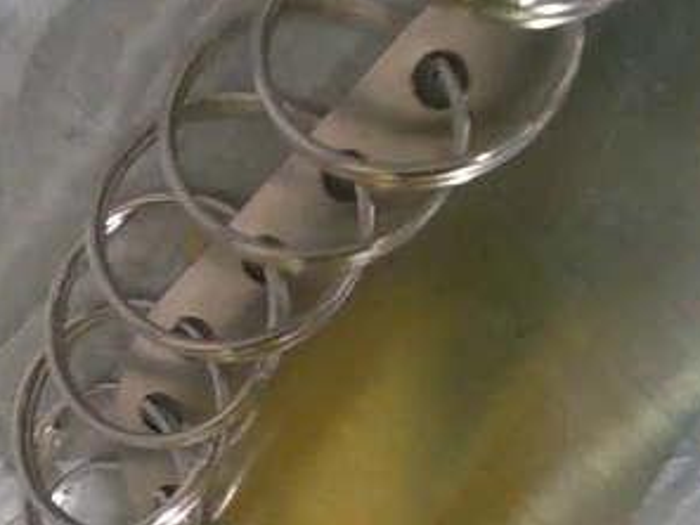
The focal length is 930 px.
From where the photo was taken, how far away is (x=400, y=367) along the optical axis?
0.082m

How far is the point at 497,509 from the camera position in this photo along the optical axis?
0.272 feet

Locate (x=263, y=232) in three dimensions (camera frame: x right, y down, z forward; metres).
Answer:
(-0.008, -0.002, 0.082)

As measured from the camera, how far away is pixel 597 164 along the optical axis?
0.243ft

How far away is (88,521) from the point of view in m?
0.094

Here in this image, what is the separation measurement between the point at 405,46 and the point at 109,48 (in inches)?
1.00

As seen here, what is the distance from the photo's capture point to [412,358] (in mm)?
81

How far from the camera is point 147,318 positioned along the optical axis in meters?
0.086

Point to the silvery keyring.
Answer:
(197, 351)

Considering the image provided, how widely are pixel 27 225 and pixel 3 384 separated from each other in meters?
0.018

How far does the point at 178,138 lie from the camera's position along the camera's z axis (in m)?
0.081

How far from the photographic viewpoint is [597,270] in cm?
7.6

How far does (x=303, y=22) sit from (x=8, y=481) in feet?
0.187

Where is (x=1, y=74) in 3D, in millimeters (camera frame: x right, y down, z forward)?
(-32, -17, 84)
